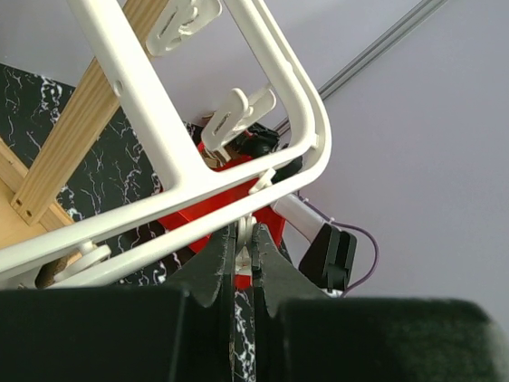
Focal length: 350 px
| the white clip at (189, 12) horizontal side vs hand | left |
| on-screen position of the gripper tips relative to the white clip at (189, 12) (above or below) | below |
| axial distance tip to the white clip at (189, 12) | 127 mm |
